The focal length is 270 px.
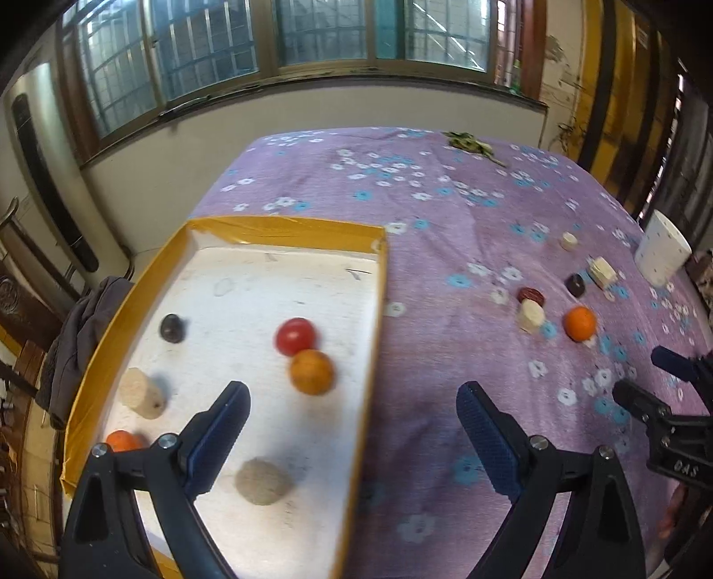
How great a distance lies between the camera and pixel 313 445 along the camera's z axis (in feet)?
0.547

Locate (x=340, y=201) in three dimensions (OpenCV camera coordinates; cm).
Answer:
(-1.6, -14.2, 35.0)

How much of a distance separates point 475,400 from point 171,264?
11.86 inches

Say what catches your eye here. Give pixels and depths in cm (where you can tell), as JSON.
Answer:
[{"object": "orange fruit", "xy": [312, 372], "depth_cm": 17.4}, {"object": "yellow-rimmed tray", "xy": [285, 228], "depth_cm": 26.3}, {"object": "red tomato", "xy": [295, 336], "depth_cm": 19.3}, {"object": "dark fruit", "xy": [173, 328], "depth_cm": 20.4}, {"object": "small orange", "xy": [123, 441]}, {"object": "pale cylinder", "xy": [144, 394], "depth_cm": 15.3}]

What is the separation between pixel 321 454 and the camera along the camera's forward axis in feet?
0.533

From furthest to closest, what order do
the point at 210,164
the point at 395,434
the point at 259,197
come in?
the point at 210,164, the point at 259,197, the point at 395,434

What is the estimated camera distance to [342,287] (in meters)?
0.252

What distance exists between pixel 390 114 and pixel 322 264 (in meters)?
1.133

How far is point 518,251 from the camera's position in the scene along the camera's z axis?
0.904 feet

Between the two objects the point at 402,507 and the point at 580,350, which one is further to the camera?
the point at 580,350

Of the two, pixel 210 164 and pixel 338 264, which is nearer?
pixel 338 264

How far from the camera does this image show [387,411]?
0.181 m

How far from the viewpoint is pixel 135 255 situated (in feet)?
5.040

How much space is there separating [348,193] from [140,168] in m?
1.521

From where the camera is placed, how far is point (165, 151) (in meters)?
1.026

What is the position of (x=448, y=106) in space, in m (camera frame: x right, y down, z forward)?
(0.445, -0.928, 0.958)

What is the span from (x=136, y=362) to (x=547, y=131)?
1.772m

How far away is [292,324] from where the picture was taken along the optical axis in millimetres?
197
